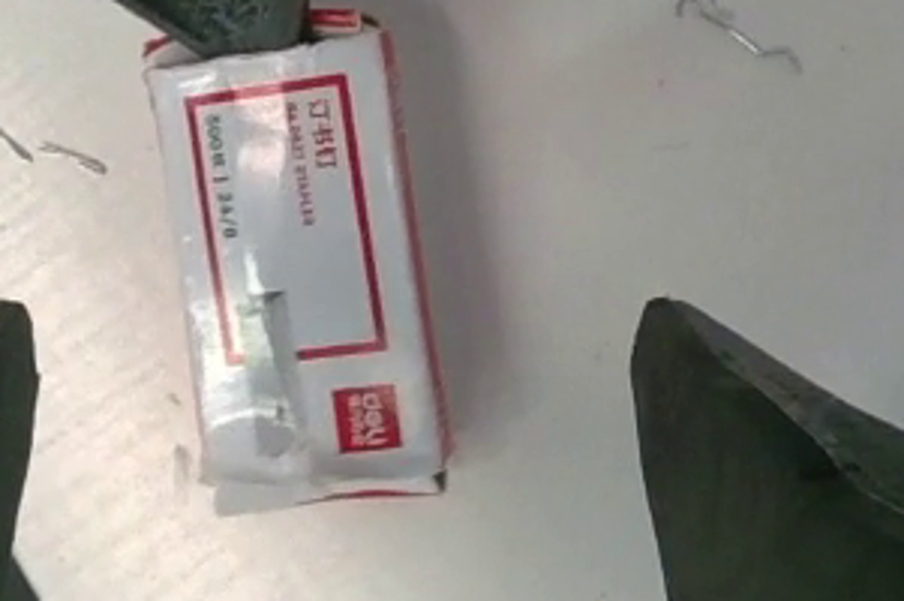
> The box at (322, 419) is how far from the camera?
about 199 millimeters
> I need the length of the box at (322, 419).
about 69 millimeters
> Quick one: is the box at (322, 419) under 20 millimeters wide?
no
